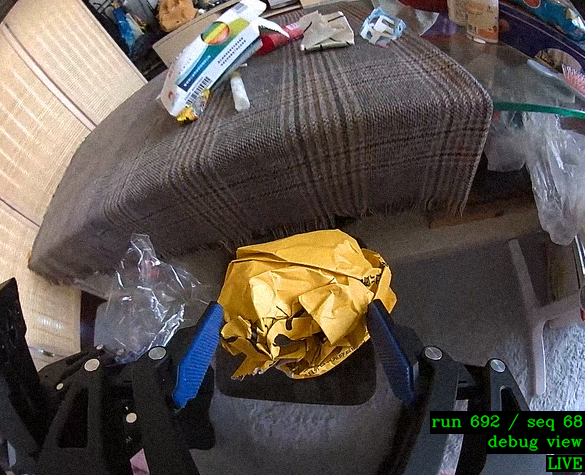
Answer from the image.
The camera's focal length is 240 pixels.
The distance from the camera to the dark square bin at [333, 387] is 21.9 cm.
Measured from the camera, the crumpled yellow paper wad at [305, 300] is 10.8 cm away.
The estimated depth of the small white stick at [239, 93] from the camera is 20.3 cm.
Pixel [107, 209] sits 23.0 cm from the camera.
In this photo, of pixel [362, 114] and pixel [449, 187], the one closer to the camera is pixel [362, 114].
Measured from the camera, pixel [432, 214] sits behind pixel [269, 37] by 17.0 cm.
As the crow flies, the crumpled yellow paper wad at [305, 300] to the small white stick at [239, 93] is 20.0 cm.
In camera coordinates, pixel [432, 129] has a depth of 15.4 cm.
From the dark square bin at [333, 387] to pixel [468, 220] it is 41.4 cm.
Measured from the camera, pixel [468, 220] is 40.5 cm away.
